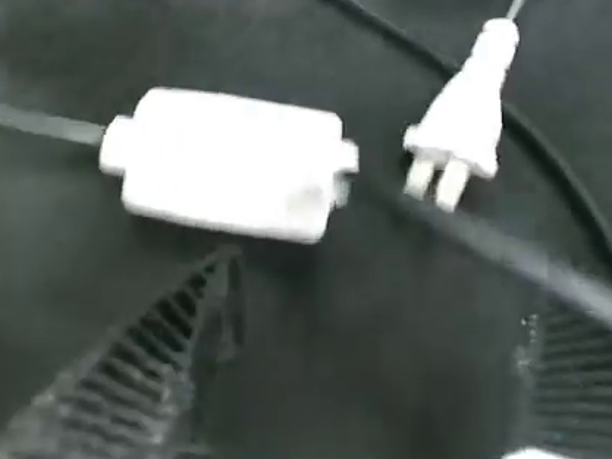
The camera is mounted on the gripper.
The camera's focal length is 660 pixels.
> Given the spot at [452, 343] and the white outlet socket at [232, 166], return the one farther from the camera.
the spot at [452, 343]
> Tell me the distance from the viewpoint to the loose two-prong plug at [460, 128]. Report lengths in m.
approximately 0.157m
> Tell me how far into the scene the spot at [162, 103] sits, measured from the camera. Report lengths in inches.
approximately 5.8in
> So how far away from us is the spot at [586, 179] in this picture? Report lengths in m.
approximately 0.177m
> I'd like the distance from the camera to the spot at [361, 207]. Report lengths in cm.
approximately 17.4cm
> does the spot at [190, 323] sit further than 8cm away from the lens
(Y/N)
Y
